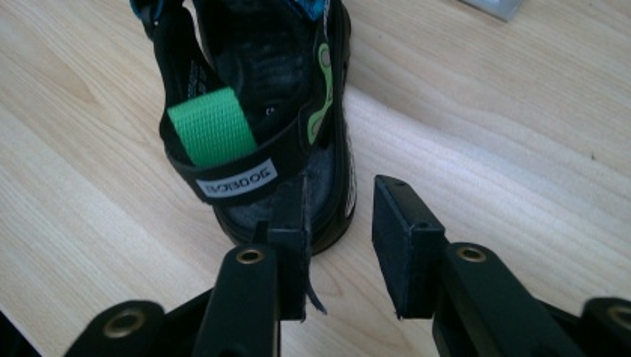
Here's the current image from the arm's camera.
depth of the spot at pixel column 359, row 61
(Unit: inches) The spot at pixel column 359, row 61 sits about 7.8 in away.
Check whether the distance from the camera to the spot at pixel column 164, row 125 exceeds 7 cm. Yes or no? yes
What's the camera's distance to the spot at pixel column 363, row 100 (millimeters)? Roughly 190 mm from the viewpoint.
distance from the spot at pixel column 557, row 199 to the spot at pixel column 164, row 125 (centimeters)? Around 18.3 cm.
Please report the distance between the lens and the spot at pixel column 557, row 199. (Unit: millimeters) Somewhere near 164 mm.
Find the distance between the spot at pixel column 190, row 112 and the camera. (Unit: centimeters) I'd say 9.0 cm.
